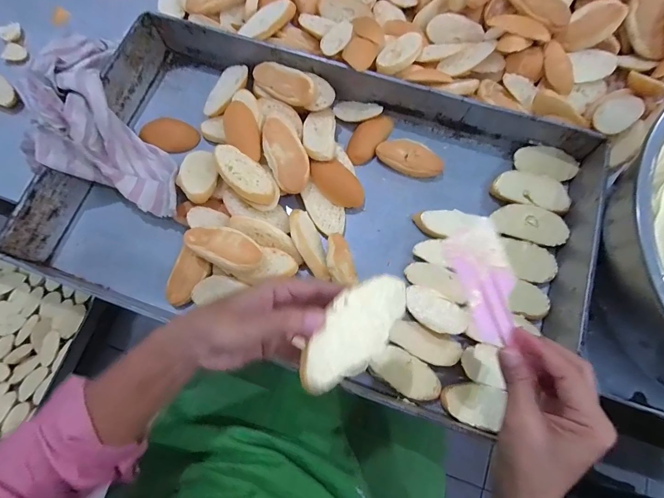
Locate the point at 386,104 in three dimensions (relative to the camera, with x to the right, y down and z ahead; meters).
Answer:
(0.074, -0.193, 0.461)

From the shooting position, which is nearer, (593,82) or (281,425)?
(281,425)

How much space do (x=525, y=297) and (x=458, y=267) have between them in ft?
0.706

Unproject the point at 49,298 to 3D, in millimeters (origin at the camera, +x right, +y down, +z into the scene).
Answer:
(-754, 133, 916)

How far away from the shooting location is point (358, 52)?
1.438 ft

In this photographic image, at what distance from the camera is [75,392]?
26.5 centimetres

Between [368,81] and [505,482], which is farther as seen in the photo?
[368,81]

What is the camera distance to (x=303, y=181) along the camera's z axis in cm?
42.4

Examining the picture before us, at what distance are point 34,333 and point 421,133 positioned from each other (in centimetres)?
105.7

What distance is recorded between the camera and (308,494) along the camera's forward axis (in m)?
0.328

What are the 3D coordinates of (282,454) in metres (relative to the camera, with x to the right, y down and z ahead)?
(-0.052, 0.218, 0.351)

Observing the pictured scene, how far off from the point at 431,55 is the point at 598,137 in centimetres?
23.4

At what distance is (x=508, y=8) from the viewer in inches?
18.95

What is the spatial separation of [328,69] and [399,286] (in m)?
0.328

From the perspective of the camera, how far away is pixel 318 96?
1.471 ft

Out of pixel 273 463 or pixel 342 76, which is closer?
pixel 273 463

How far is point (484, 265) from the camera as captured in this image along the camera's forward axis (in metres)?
0.232

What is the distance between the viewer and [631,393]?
0.367m

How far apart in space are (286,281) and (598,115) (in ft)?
1.486

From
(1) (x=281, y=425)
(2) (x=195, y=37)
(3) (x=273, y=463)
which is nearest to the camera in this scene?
(3) (x=273, y=463)

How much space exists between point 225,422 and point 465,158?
1.464ft

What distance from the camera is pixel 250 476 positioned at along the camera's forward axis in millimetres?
326

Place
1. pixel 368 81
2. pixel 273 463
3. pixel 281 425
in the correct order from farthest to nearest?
1. pixel 368 81
2. pixel 281 425
3. pixel 273 463
